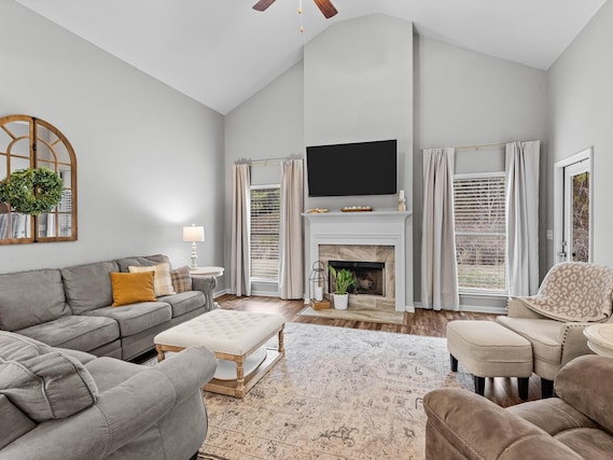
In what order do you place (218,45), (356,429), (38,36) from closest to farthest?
(356,429), (38,36), (218,45)

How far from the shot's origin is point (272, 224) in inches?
232

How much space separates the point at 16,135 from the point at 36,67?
2.34 ft

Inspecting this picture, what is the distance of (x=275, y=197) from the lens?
5836mm

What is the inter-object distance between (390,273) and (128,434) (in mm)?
4082

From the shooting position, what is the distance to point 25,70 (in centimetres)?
310

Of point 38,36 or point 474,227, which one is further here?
point 474,227

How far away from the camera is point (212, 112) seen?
5834mm

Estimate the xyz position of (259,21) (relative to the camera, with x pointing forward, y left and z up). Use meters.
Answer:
(4.36, 0.64, 2.82)

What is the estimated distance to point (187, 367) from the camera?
163cm

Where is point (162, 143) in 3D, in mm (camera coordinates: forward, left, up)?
(4740, 2099, 1256)

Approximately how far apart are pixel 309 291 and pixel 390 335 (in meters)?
1.76

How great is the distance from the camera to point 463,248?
4.84 meters

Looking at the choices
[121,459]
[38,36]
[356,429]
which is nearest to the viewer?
[121,459]

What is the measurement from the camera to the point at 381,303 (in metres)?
4.88

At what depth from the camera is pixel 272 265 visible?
590 centimetres

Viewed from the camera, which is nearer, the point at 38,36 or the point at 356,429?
the point at 356,429

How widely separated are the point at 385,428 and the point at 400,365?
980mm

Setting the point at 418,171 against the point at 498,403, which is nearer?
the point at 498,403

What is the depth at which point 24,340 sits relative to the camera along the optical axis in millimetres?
1254

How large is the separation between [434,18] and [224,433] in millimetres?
5317

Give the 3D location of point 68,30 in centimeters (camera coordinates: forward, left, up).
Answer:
(345, 251, 210)

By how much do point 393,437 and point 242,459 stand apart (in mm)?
920
